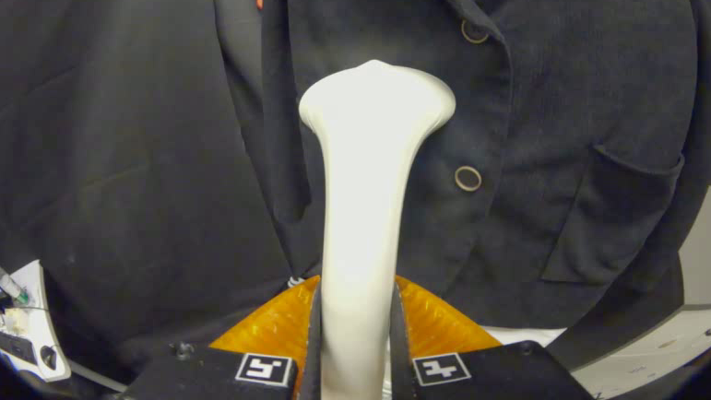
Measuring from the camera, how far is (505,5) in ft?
0.46

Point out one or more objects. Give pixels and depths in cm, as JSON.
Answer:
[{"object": "white steamer", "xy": [366, 194], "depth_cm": 13.5}, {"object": "dark jacket", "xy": [555, 55], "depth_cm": 14.1}]

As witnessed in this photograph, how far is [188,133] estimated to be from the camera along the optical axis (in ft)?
2.40

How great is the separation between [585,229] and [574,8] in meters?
0.19

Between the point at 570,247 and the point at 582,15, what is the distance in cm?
21.1

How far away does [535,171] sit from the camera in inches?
7.64

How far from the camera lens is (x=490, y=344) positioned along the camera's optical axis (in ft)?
0.28

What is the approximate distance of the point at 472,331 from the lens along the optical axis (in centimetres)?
9.5

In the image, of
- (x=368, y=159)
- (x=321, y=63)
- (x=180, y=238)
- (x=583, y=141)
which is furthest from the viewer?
(x=180, y=238)

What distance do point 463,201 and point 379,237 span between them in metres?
0.13

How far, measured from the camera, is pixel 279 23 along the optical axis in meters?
0.24

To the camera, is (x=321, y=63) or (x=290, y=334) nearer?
(x=290, y=334)

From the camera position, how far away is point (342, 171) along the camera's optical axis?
0.14 meters

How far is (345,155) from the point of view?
14.2 cm

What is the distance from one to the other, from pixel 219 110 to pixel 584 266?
894 millimetres

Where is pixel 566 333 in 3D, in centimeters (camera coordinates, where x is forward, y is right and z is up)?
(25.6, 25.4, -20.3)

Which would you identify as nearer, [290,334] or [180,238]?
[290,334]

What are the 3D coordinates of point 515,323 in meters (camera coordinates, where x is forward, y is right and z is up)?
(0.278, 0.181, -0.171)
